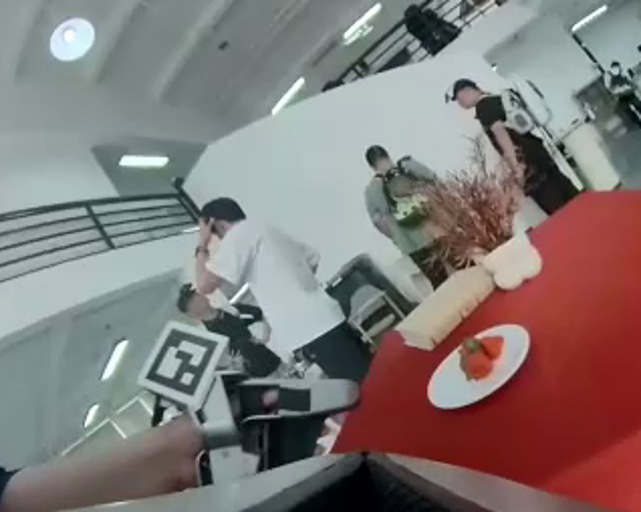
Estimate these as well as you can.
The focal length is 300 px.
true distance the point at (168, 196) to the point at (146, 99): 1.98 meters.
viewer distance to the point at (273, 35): 4.87 meters.
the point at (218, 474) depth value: 0.20 meters.
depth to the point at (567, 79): 3.51 meters.
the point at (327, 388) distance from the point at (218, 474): 0.11 meters.
